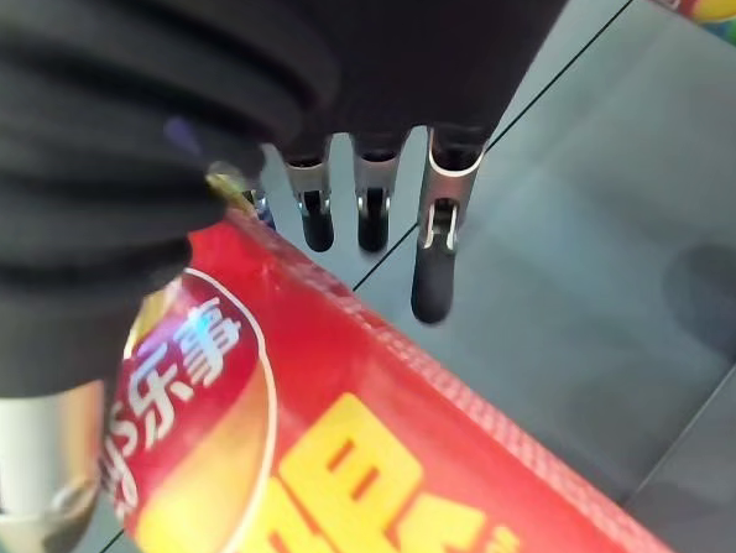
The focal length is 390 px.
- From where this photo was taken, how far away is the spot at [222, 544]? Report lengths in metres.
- 0.080 meters
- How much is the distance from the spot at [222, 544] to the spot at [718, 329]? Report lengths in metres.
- 0.330 meters
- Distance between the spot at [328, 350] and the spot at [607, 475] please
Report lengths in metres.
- 0.254 meters
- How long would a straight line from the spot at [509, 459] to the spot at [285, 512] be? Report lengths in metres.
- 0.048 meters
